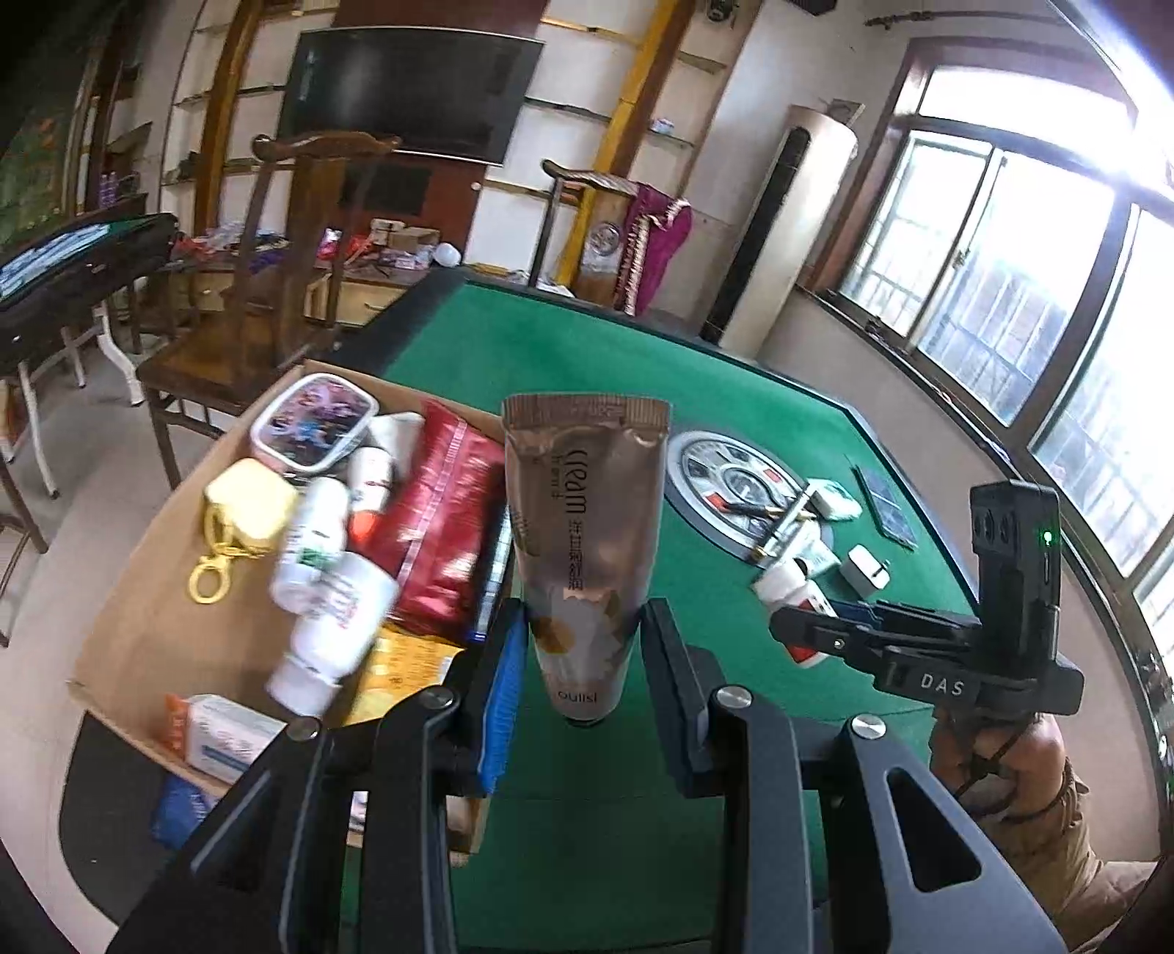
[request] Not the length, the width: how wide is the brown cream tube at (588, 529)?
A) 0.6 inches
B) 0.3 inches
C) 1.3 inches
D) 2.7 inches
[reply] C)
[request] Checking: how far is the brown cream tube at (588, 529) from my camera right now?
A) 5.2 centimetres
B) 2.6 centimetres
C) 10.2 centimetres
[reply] C)
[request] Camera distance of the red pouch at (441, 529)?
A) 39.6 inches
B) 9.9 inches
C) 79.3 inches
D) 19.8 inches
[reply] B)
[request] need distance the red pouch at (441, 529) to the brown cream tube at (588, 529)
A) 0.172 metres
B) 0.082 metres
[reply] A)
